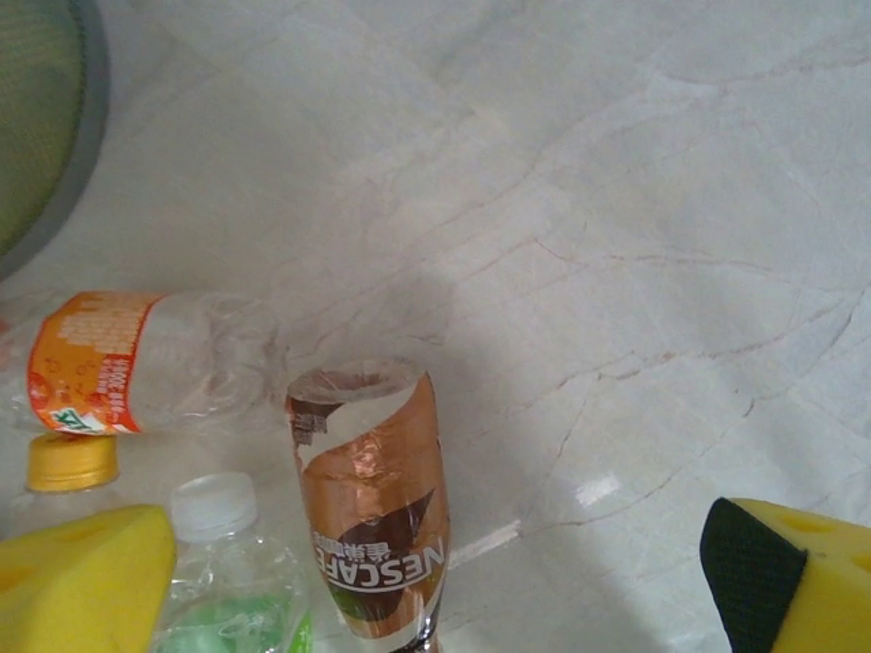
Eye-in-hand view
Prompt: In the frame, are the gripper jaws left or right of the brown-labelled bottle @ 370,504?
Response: right

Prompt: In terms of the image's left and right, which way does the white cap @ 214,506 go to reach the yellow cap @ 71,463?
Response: left

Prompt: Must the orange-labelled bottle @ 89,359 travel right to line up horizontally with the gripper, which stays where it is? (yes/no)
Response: yes

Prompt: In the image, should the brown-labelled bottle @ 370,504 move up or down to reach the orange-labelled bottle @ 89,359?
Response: up

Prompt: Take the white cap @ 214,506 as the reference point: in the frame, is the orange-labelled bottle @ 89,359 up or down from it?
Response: up

